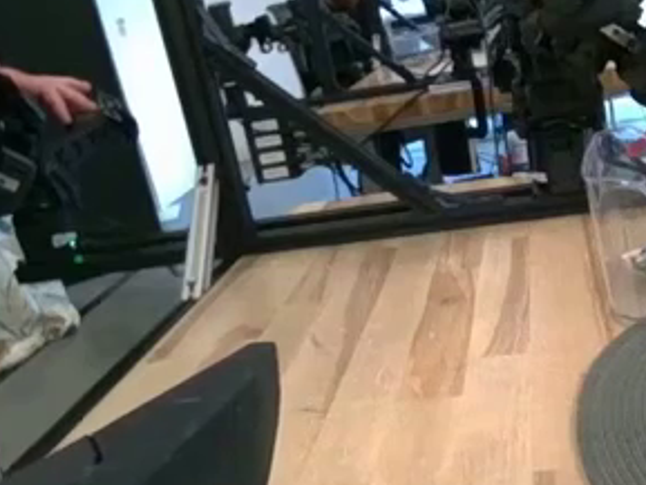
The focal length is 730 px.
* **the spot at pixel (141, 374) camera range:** 0.596 m
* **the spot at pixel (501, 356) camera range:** 0.489 m
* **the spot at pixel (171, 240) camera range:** 0.877 m
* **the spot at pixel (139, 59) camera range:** 3.641 m
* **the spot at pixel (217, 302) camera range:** 0.713 m
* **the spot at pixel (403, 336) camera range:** 0.552 m
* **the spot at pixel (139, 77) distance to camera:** 3.636 m
